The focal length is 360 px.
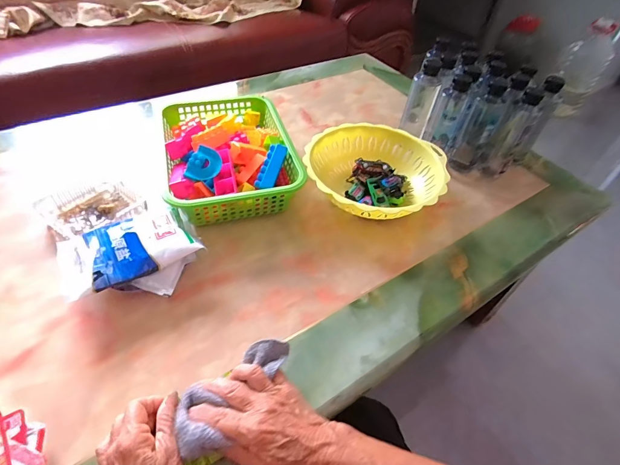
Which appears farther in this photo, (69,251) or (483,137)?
(483,137)

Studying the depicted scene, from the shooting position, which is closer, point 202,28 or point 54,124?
point 54,124

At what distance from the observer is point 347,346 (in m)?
0.456

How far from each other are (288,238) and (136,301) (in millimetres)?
237

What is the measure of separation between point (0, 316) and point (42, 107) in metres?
0.955

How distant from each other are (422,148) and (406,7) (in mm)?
1361

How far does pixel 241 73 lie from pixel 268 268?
102.2 centimetres

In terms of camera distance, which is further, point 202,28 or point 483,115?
point 202,28

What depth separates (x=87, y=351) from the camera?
0.435 meters

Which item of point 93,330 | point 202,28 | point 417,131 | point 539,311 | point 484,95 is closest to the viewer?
point 93,330

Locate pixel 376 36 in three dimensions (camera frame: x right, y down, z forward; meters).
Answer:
(0.278, -0.825, 1.502)

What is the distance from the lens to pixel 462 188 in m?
0.687

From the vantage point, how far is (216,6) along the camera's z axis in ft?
4.573

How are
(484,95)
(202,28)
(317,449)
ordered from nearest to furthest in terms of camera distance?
(317,449) → (484,95) → (202,28)

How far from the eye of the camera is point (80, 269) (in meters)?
0.445

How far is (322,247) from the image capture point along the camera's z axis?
0.568 metres

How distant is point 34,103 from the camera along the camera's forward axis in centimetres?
111.5

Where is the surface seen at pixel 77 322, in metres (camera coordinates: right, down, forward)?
(-0.299, 0.116, 0.460)

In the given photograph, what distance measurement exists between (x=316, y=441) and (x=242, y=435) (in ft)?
0.238

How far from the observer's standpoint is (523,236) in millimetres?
583

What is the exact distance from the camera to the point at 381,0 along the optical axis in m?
1.577

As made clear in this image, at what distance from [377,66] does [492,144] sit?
0.480 metres

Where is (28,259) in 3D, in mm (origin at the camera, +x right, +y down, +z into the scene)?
(-411, 39, 521)
